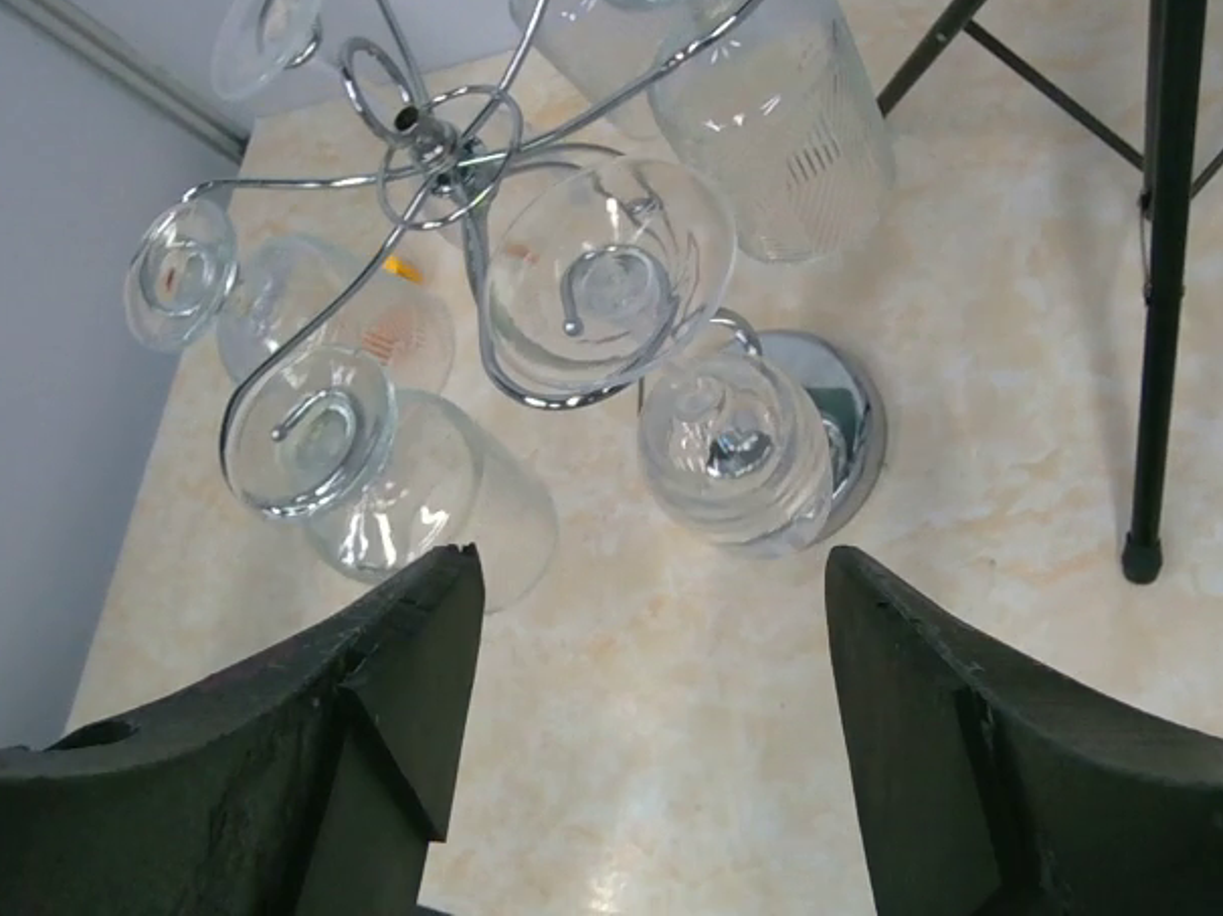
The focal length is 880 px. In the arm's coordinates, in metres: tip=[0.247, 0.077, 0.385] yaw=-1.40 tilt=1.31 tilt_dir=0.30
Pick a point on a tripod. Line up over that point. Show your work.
Tripod: pixel (1155, 249)
Where the gripper would land: (964, 732)
Error right in the image ≈ 0.118 m
Error up in the image ≈ 0.165 m
Image right, in the arm's axes = (cos(yaw), sin(yaw)) = (cos(-1.40), sin(-1.40)) = (0.170, -0.985)
Image up, in the arm's axes = (-sin(yaw), cos(yaw)) = (0.985, 0.170)
Move = error right × image right + error up × image up = 0.118 × (0.170, -0.985) + 0.165 × (0.985, 0.170) = (0.183, -0.088) m
Target = tip + move = (0.247, 0.077) + (0.183, -0.088) = (0.430, -0.011) m
Length of the move = √(0.183² + (-0.088)²) = 0.203 m
Lined up to begin with (within 0.02 m)? 0.203 ≥ 0.02, so no
